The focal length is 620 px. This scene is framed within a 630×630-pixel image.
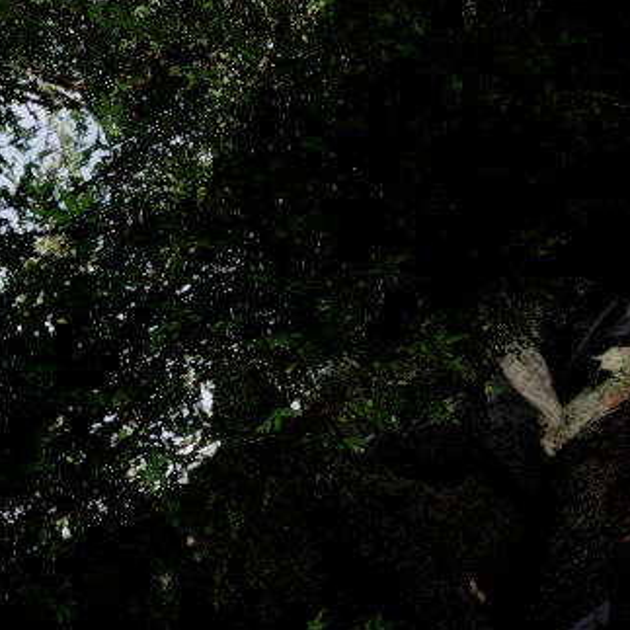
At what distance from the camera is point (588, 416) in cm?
1696

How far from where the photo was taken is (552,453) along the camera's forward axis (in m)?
16.7

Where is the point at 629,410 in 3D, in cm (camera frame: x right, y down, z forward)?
(795, 244, 1464)

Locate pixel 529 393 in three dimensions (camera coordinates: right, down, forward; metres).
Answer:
(7.00, 2.57, 19.21)

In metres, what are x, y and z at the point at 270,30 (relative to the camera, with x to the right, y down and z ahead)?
(-0.38, -2.81, 6.48)

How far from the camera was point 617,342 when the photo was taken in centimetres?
1945

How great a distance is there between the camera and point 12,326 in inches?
48.2

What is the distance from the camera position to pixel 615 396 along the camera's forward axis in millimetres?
16344

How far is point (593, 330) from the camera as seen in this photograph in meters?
22.2

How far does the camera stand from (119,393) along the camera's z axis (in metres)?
1.26

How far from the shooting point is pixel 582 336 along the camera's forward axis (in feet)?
77.3

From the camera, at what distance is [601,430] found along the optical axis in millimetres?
15203
